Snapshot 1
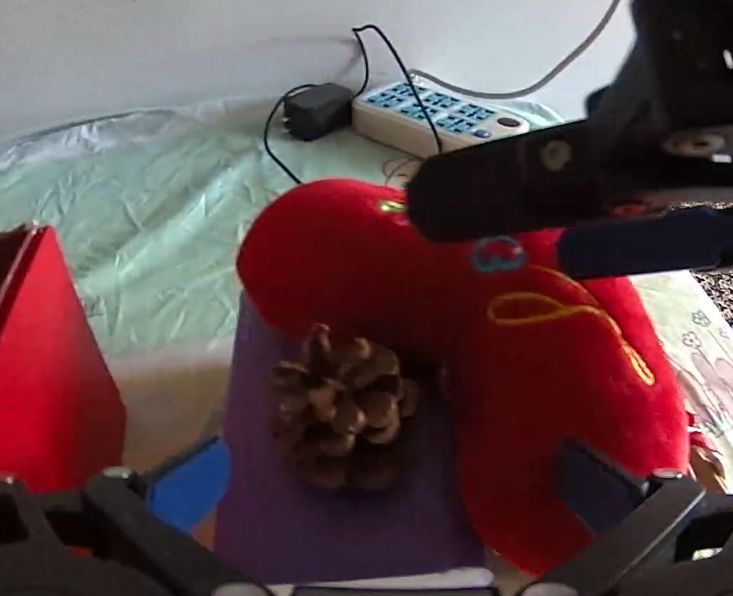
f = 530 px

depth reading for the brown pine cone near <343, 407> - 157 millimetres
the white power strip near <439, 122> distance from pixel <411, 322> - 337 millimetres
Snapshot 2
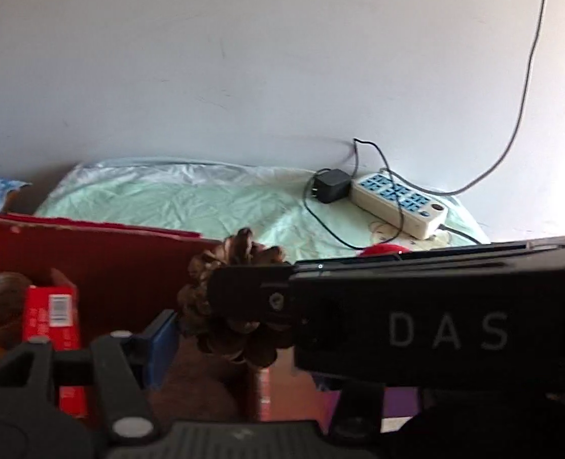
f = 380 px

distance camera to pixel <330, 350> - 73 millimetres
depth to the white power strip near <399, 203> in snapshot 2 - 606 millimetres
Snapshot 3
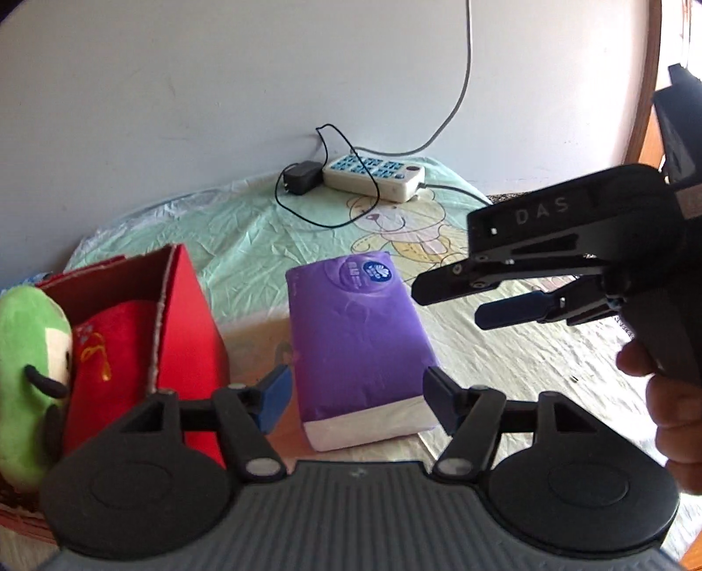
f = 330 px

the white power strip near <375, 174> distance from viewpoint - 503 millimetres
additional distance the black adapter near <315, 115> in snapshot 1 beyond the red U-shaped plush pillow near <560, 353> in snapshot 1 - 326 millimetres
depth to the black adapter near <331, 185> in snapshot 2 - 624 millimetres
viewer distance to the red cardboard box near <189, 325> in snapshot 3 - 190 millimetres
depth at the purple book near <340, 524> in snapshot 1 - 170 millimetres
